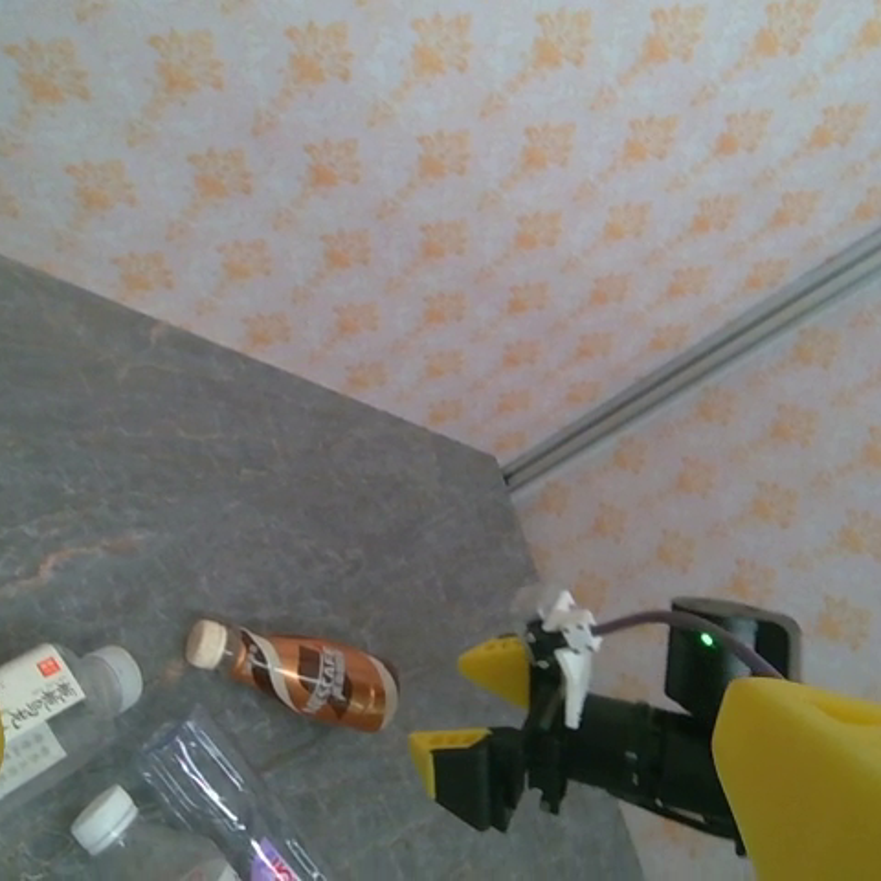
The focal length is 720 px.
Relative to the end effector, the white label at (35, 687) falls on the left.
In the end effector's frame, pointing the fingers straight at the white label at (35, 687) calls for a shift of 173 mm to the left and 216 mm down.
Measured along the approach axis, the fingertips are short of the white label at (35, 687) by 219 mm.
